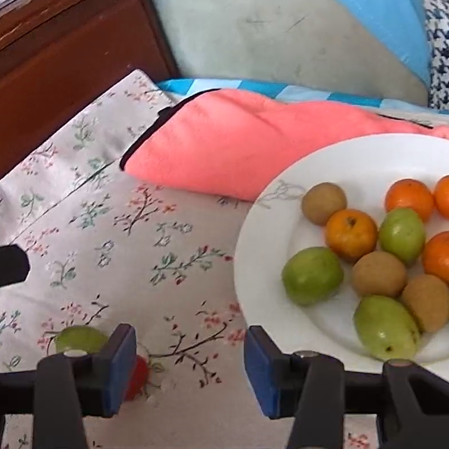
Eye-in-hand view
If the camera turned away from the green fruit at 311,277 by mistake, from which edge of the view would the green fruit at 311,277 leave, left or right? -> right
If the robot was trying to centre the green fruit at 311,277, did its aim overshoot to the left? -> yes
